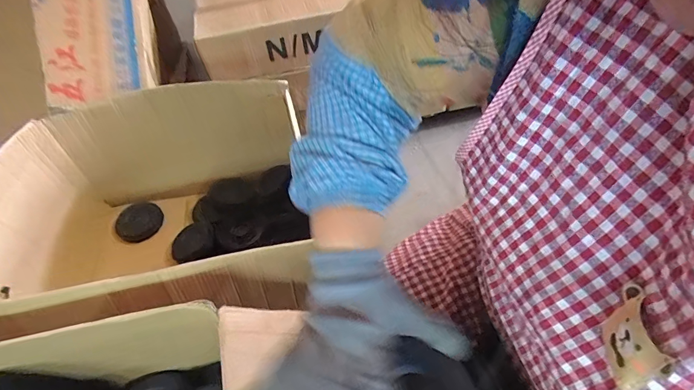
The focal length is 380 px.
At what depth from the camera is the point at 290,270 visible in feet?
2.165

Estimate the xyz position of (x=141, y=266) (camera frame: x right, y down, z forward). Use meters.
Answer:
(-0.581, 0.202, 1.063)

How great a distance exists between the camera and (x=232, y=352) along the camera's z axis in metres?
0.505

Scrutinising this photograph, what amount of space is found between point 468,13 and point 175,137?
996 mm

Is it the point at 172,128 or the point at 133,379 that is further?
the point at 172,128

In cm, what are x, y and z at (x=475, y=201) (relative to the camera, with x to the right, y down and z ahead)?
(9.3, 0.5, 27.1)

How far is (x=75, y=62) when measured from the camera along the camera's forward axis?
1011 mm

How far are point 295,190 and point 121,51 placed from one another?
1012 mm

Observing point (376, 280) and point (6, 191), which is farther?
point (6, 191)

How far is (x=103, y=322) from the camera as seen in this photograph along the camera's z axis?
53.7cm

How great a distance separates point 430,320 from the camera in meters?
0.274

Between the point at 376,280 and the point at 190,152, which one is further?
the point at 190,152

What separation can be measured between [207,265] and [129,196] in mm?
650

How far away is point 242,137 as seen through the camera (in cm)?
115.0

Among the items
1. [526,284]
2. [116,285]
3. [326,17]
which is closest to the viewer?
[526,284]

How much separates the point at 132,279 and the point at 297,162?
439 millimetres

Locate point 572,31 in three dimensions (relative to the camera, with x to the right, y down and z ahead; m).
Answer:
(0.118, -0.085, 0.197)

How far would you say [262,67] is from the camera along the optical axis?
4.528ft

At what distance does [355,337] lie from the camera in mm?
272

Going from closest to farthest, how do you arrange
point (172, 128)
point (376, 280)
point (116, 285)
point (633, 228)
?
point (633, 228) → point (376, 280) → point (116, 285) → point (172, 128)

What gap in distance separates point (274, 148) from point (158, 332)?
735 millimetres

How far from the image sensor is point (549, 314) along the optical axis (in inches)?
8.61

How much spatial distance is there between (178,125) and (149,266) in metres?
0.411
